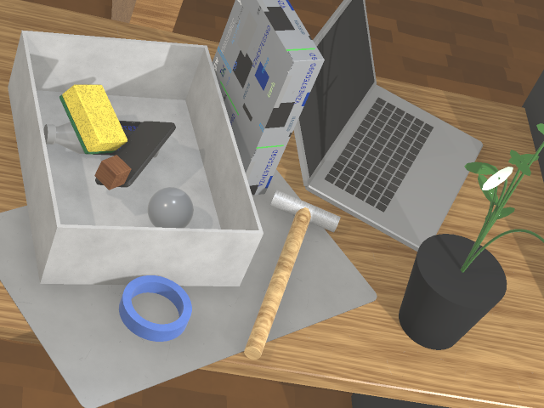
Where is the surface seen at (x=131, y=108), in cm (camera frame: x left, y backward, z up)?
(22.8, -230.1, 15.5)

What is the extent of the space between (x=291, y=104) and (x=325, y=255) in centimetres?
25.3

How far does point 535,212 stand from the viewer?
244.3 cm

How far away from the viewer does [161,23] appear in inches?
141.17

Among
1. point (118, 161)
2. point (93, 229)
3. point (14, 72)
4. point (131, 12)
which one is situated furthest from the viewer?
point (131, 12)

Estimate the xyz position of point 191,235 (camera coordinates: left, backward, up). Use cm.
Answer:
(11.3, -199.6, -4.5)

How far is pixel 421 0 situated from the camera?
4.498m

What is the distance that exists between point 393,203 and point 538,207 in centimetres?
29.0

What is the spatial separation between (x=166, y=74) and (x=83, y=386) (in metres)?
0.611

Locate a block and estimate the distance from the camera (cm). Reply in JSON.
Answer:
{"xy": [112, 172], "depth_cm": 204.2}

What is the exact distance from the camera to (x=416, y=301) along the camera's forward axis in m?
2.094

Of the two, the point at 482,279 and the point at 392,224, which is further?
the point at 392,224

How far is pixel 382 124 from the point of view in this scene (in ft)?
8.064

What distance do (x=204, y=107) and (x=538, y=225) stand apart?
613mm

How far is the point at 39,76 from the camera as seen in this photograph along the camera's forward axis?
2241 millimetres

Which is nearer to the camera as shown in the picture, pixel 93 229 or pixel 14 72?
pixel 93 229

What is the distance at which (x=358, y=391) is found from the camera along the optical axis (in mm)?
2074

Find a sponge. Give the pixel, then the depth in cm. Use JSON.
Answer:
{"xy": [93, 119], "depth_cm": 210.7}

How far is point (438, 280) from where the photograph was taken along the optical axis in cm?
206.3
